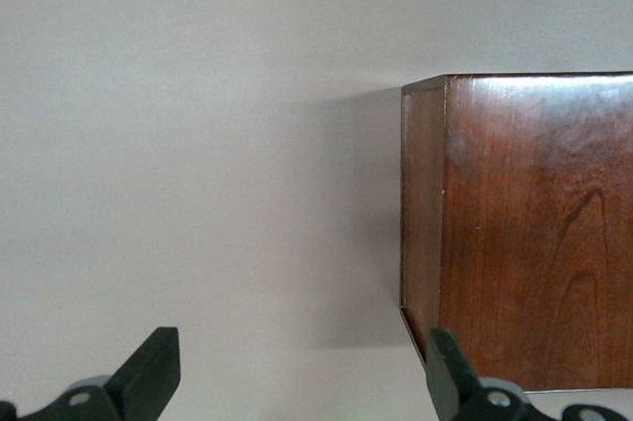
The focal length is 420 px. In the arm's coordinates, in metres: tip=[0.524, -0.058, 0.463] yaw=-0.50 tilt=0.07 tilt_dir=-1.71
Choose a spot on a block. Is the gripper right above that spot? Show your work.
Block: at (537, 176)
Spot straight below the gripper: (315, 186)
Error right in the image ≈ 0.223 m
Error up in the image ≈ 0.035 m
Image right, in the arm's axes = (cos(yaw), sin(yaw)) = (cos(-0.50), sin(-0.50)) = (0.878, -0.479)
Image up, in the arm's axes = (-sin(yaw), cos(yaw)) = (0.479, 0.878)
Move = error right * image right + error up * image up = 0.223 * (0.878, -0.479) + 0.035 * (0.479, 0.878) = (0.213, -0.076) m
New position = tip + move = (0.524, -0.058) + (0.213, -0.076) = (0.737, -0.134) m
Length of the move = sqrt(0.213^2 + (-0.076)^2) = 0.226 m
Lined up (within 0.02 m)? 0.226 >= 0.02, so no
